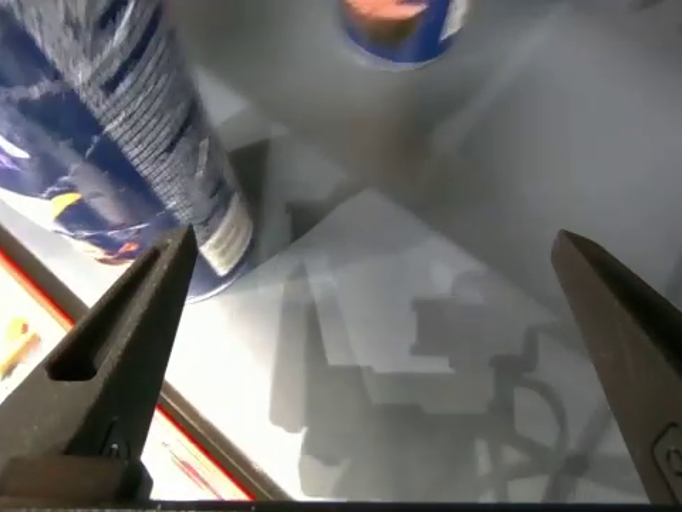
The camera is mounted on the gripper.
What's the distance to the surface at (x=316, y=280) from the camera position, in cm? Roughly 21.1cm
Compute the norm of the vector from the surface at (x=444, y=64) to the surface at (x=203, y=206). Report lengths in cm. Roughly 17.3cm
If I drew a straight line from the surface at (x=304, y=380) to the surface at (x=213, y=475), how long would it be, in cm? Roughly 5.0cm
